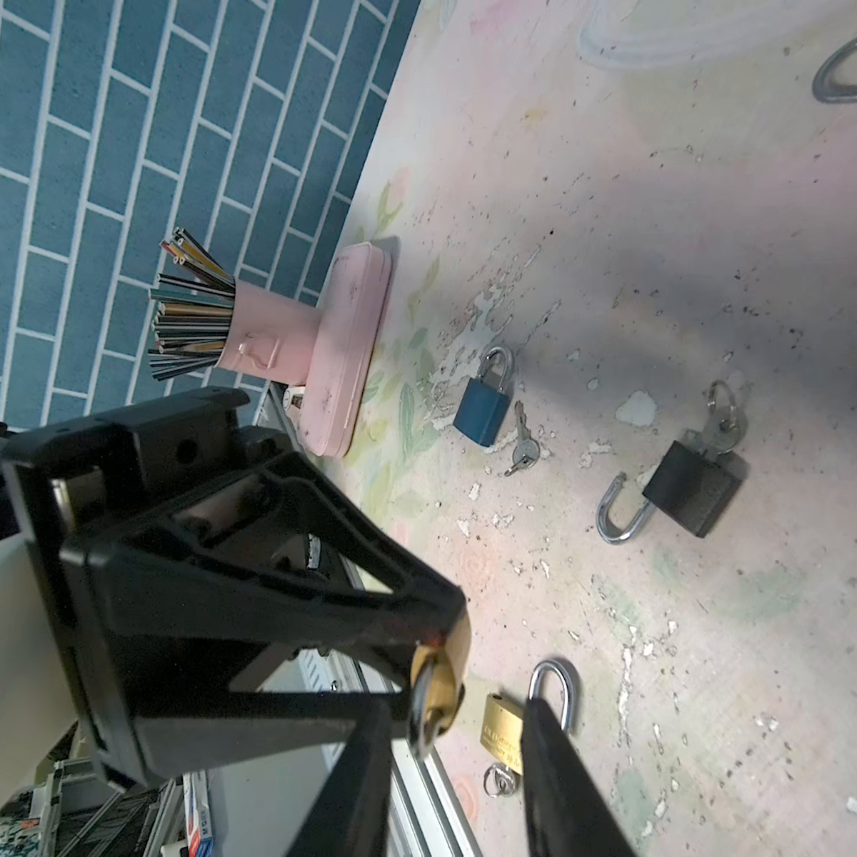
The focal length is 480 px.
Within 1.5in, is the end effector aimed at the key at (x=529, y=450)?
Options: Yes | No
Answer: No
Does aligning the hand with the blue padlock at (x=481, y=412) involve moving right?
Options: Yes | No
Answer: Yes
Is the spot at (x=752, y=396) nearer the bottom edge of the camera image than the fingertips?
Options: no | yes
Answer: no
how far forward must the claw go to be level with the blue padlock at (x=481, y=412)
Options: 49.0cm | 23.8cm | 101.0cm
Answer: 23.8cm
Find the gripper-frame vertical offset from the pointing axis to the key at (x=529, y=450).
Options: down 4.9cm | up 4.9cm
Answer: down 4.9cm
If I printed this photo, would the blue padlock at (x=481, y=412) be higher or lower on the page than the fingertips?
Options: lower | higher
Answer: higher
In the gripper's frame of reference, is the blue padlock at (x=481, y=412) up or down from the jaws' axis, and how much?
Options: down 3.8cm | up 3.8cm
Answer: down 3.8cm
